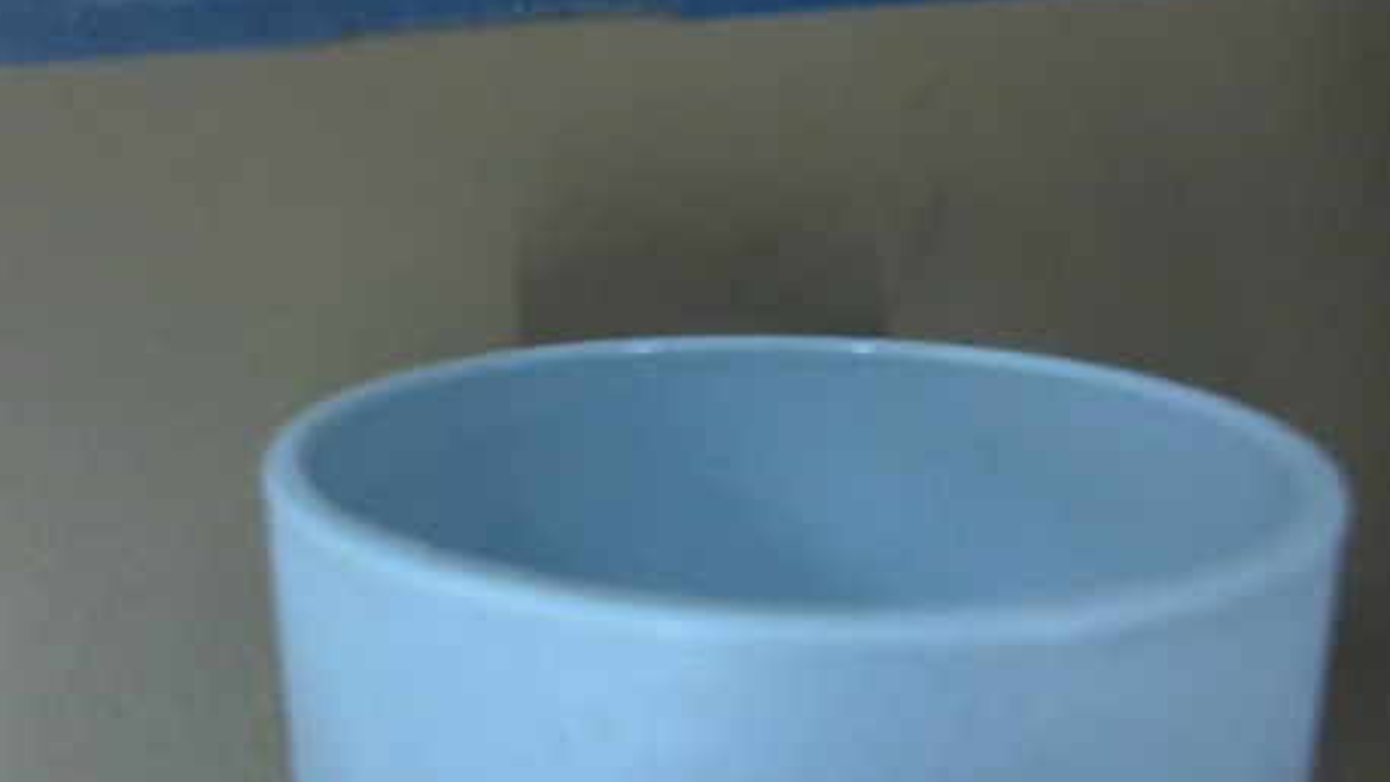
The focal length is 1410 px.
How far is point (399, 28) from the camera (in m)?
0.15
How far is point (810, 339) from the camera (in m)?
0.15
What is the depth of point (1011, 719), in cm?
9.5
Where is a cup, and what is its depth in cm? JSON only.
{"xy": [771, 695], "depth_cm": 9.2}
